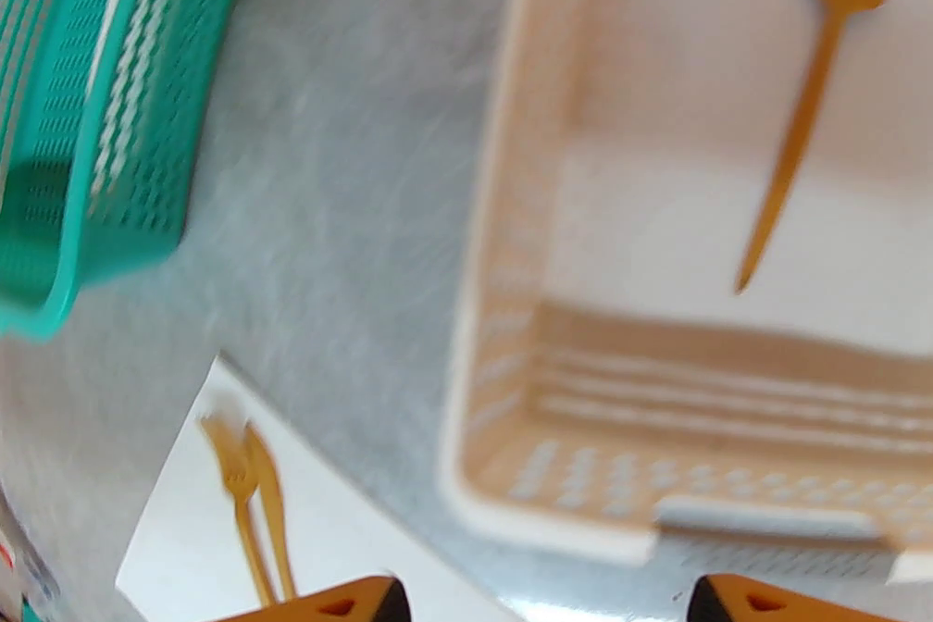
1. In a left-right mirrored copy of this photo, which side shows the spoon at (814, 83), left or right?
left
2. With col = 1 - int(2 * x / width), which index would the spoon at (814, 83) get, column 0 or column 1?
column 0
